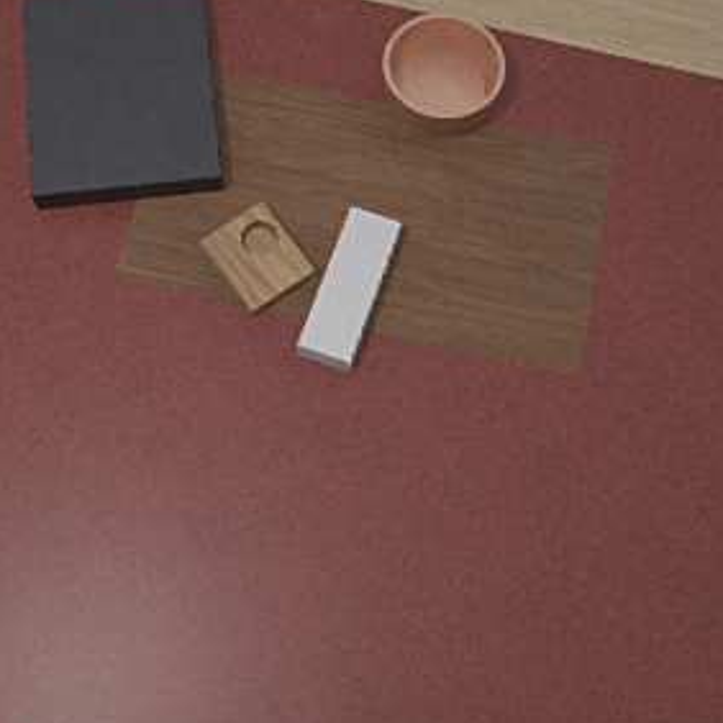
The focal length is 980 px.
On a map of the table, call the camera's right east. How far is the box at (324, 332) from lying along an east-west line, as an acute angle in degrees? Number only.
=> 71
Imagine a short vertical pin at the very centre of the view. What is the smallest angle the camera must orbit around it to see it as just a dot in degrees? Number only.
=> 19
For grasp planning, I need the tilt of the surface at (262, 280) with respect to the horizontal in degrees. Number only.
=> 0
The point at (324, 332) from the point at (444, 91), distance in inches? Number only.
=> 10.4
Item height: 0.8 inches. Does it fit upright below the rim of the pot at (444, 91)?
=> yes
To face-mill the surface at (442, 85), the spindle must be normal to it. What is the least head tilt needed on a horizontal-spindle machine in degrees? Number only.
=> 90
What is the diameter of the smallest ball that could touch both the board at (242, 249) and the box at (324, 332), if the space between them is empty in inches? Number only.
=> 0.4
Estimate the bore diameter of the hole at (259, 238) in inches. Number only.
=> 1.3
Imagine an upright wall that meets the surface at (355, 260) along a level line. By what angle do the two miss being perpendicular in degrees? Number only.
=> 0
